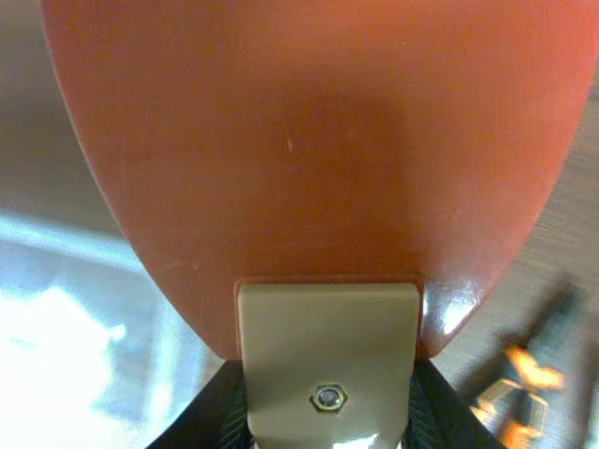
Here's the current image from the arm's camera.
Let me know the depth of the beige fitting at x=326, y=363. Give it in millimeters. 78 mm.
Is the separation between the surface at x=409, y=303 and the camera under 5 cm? no
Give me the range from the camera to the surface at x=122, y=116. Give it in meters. Around 0.073 m.
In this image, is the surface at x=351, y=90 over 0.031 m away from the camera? yes
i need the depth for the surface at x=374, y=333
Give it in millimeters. 76 mm or so.
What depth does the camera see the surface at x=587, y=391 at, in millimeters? It's about 294 mm away.
